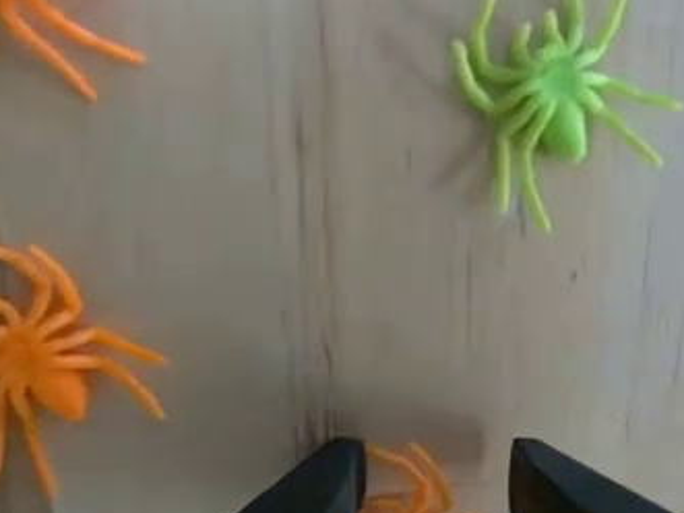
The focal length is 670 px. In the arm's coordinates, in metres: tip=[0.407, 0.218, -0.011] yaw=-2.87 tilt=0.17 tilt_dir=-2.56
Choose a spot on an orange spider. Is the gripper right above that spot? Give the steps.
Orange spider: pixel (27, 363)
Going straight down, the gripper lands at: (439, 466)
Offset right in the picture ≈ -0.057 m
Offset up in the picture ≈ 0.023 m
Picture right, in the arm's axes = (cos(yaw), sin(yaw)) = (cos(-2.87), sin(-2.87)) = (-0.963, -0.268)
Picture up, in the arm's axes = (-sin(yaw), cos(yaw)) = (0.268, -0.963)
Move = offset right × picture right + offset up × picture up = -0.057 × (-0.963, -0.268) + 0.023 × (0.268, -0.963) = (0.061, -0.007) m
New position = tip + move = (0.407, 0.218) + (0.061, -0.007) = (0.468, 0.211) m
Distance to move = √(0.061² + (-0.007)²) = 0.061 m
Lined up (within 0.02 m)? 0.061 ≥ 0.02, so no
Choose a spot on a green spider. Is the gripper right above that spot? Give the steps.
Green spider: pixel (552, 85)
Going straight down, the gripper lands at: (439, 466)
Offset right in the picture ≈ 0.013 m
Offset up in the picture ≈ 0.058 m
Picture right, in the arm's axes = (cos(yaw), sin(yaw)) = (cos(-2.87), sin(-2.87)) = (-0.963, -0.268)
Picture up, in the arm's axes = (-sin(yaw), cos(yaw)) = (0.268, -0.963)
Move = offset right × picture right + offset up × picture up = 0.013 × (-0.963, -0.268) + 0.058 × (0.268, -0.963) = (0.003, -0.059) m
New position = tip + move = (0.407, 0.218) + (0.003, -0.059) = (0.410, 0.159) m
Distance to move = √(0.003² + (-0.059)²) = 0.059 m
Lined up (within 0.02 m)? 0.059 ≥ 0.02, so no
